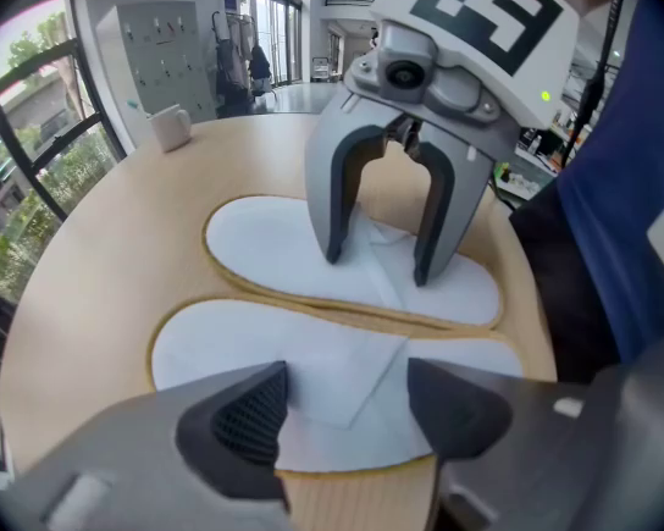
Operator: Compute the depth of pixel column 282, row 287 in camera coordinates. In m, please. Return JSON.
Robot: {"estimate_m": 0.123}
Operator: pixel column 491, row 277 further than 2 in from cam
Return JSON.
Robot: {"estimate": true}
